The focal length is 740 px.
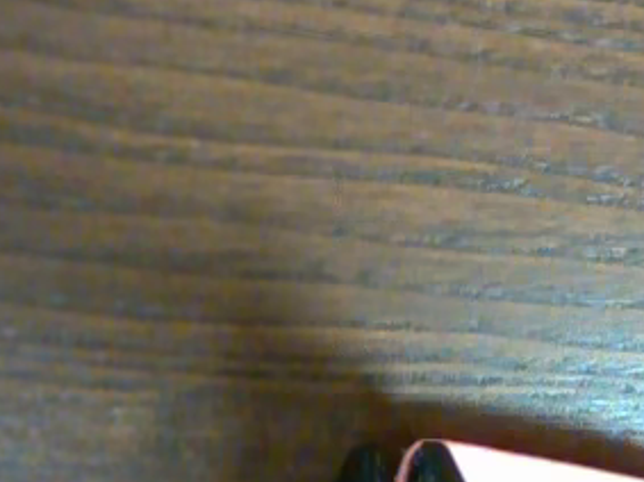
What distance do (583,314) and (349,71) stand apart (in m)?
0.05

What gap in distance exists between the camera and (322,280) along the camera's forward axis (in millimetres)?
98

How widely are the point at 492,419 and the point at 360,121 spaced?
45 millimetres

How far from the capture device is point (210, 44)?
94mm

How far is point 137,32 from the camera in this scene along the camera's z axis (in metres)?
0.09

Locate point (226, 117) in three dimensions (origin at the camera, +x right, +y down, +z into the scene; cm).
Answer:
(-1.2, -1.6, 9.5)

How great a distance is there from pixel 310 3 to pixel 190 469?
62 millimetres

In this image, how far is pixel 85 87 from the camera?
9.3 cm

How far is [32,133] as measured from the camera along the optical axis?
9.3 centimetres

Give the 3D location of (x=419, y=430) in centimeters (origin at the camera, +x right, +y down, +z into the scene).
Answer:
(1.4, 2.6, 10.2)

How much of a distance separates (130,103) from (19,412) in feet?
0.13

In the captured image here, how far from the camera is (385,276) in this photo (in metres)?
0.10

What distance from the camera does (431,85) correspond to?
0.10m

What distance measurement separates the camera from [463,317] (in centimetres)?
10.1

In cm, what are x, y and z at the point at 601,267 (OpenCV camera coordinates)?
(4.0, 0.4, 10.2)

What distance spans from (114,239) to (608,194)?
0.07 meters

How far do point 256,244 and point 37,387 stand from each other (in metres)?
0.03

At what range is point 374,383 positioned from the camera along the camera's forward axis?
10.0cm
